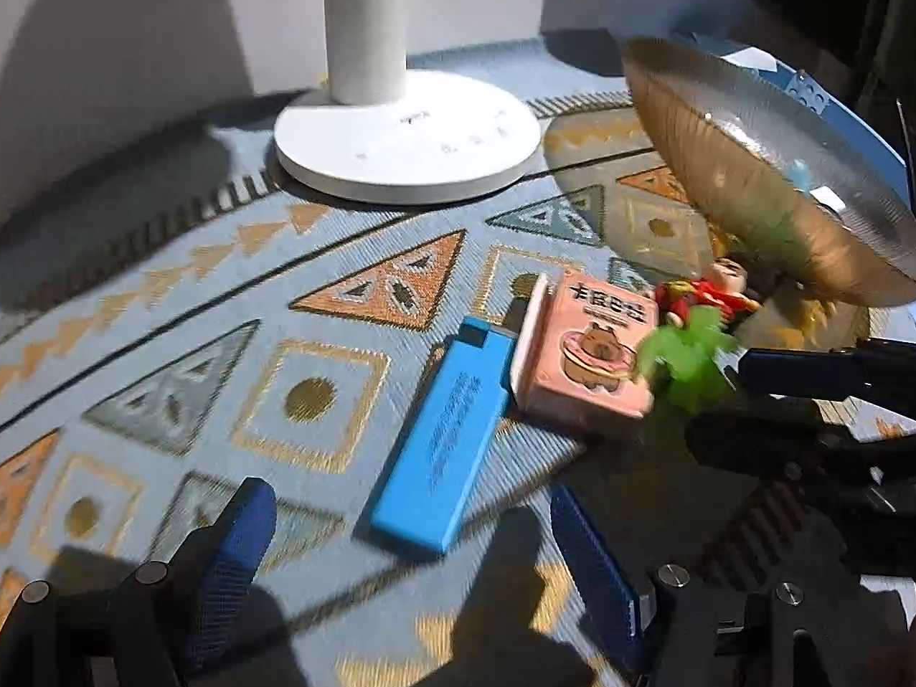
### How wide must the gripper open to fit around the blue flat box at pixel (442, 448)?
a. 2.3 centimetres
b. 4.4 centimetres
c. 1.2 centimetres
a

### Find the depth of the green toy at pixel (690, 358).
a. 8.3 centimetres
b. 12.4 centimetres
b

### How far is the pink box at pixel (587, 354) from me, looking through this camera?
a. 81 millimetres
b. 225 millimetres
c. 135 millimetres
c

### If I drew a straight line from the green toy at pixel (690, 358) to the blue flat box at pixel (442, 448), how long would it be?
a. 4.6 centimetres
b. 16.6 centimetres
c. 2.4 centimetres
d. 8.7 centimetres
d

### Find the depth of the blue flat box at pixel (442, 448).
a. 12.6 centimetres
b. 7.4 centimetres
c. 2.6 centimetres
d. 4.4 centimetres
a

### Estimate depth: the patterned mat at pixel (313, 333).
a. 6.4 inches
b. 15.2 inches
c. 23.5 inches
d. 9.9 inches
a

